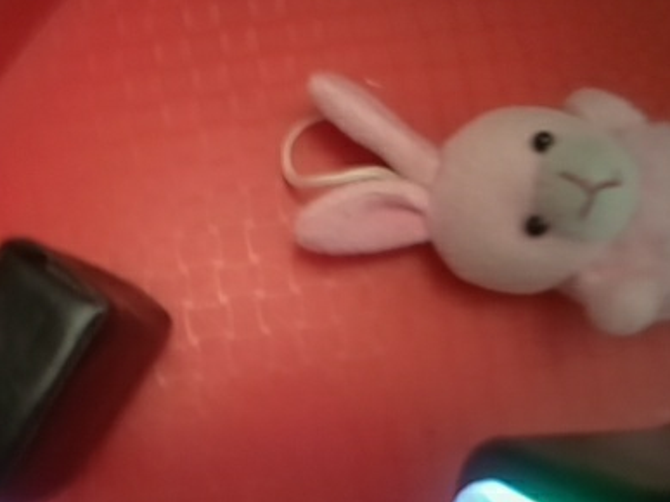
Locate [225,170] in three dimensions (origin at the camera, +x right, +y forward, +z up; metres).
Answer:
(-0.025, 0.133, 0.019)

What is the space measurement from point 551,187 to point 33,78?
0.374 ft

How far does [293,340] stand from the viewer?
0.423ft

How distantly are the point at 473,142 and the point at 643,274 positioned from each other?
4.0 centimetres

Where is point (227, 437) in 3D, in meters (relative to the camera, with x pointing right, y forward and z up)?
(-0.023, 0.122, -0.041)

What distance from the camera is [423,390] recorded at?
0.132 m

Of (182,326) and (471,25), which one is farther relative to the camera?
(471,25)

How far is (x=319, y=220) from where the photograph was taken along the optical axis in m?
0.122

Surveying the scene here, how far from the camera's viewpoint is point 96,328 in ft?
0.282

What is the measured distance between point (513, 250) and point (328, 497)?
66mm

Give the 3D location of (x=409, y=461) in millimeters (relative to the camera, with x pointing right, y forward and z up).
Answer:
(18, 129, -48)

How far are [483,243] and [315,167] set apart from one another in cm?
4.3

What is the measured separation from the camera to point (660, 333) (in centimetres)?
14.6

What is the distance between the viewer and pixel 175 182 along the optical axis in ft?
0.427

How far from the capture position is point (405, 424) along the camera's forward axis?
130mm

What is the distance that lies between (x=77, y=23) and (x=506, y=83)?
0.104 m

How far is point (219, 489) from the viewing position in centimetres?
12.0

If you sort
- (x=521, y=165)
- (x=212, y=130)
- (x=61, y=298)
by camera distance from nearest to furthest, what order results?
1. (x=61, y=298)
2. (x=521, y=165)
3. (x=212, y=130)

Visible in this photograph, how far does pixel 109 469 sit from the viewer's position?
116mm

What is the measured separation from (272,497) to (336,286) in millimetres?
50

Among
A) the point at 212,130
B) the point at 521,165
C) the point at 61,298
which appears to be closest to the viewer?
the point at 61,298

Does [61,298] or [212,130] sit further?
[212,130]

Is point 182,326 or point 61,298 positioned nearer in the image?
point 61,298
